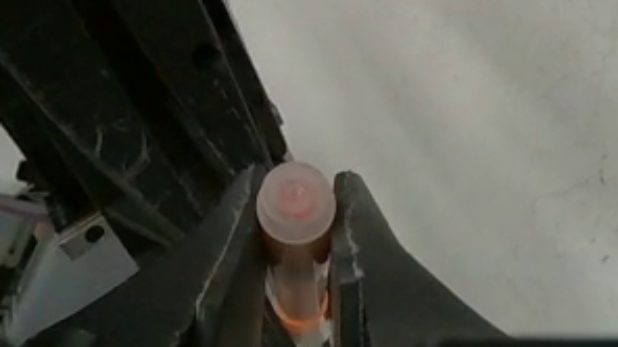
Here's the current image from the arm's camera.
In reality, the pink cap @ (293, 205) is 1.1 cm wide.
